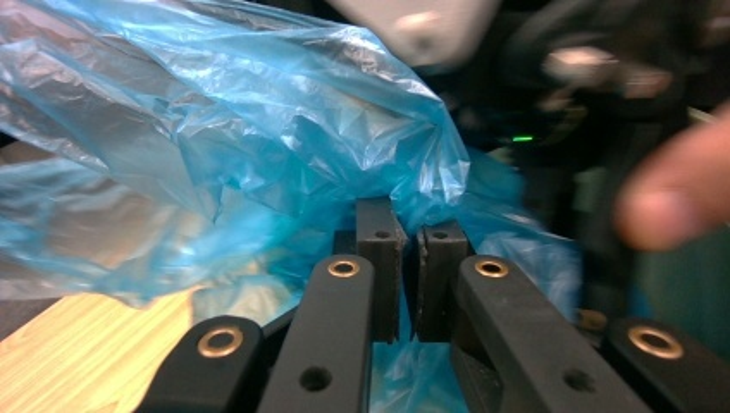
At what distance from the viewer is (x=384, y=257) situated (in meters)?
0.083

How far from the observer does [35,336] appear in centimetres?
39.1

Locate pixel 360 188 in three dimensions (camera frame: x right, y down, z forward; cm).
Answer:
(-0.1, -0.5, 10.6)

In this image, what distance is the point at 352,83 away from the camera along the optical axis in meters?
0.107

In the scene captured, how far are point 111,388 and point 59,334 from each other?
0.362ft

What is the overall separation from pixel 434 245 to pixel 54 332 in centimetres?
47.9

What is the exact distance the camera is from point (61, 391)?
339mm

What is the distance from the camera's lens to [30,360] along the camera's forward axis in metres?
0.370

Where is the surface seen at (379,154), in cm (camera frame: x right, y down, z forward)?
(0.4, -1.4, 10.2)

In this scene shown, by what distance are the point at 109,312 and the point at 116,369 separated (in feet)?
0.260

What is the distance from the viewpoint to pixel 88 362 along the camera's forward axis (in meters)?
0.358

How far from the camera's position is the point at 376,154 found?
0.103m

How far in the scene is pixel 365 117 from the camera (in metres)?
0.106

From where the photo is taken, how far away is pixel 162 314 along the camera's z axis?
0.390m

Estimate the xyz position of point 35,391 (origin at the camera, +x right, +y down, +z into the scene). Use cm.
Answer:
(-30.3, 17.2, 34.2)
